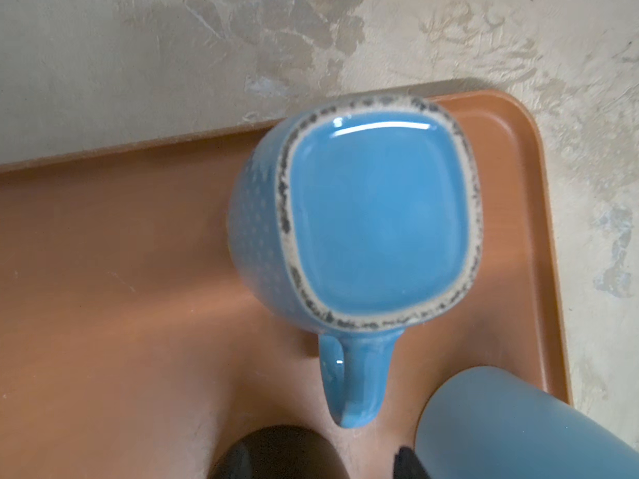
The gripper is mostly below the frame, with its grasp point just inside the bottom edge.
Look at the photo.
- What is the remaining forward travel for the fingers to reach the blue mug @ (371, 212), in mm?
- About 16 mm.
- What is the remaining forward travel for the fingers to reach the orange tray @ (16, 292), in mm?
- About 75 mm.
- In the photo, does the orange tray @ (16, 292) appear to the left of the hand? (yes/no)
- Yes
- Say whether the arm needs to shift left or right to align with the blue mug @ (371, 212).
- Confirmed: right.
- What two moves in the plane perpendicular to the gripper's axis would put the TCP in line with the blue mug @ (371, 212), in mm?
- You'd move 10 mm right and 63 mm up.
